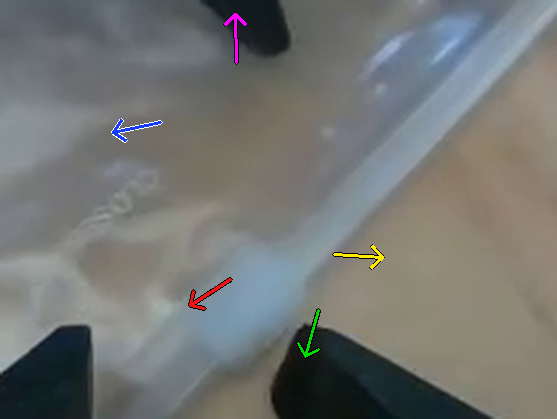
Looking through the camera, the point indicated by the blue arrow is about 0.13 m away.
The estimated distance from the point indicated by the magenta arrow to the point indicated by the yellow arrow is 0.04 m.
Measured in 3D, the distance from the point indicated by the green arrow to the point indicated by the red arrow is 0.02 m.
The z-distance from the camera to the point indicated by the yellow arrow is 0.12 m.
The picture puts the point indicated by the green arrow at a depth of 0.11 m.
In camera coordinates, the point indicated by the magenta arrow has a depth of 0.13 m.
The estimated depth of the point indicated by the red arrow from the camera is 0.12 m.
